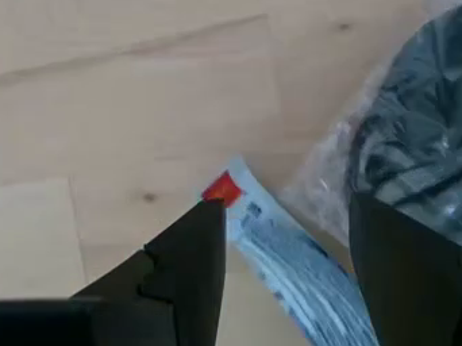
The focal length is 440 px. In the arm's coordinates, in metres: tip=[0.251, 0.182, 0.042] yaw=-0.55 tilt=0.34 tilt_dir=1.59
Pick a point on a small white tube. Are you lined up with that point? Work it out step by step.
Small white tube: at (284, 265)
Going straight down, the gripper lands at: (299, 174)
Error right in the picture ≈ -0.004 m
Error up in the picture ≈ -0.033 m
Picture right, in the arm's axes = (cos(yaw), sin(yaw)) = (cos(-0.55), sin(-0.55)) = (0.853, -0.523)
Picture up, in the arm's axes = (-sin(yaw), cos(yaw)) = (0.523, 0.853)
Move = error right × picture right + error up × picture up = -0.004 × (0.853, -0.523) + (-0.033) × (0.523, 0.853) = (-0.021, -0.026) m
Goal = tip + move = (0.251, 0.182) + (-0.021, -0.026) = (0.230, 0.156) m
Distance to move = √((-0.021)² + (-0.026)²) = 0.033 m
Lined up (within 0.02 m)? 0.033 ≥ 0.02, so no
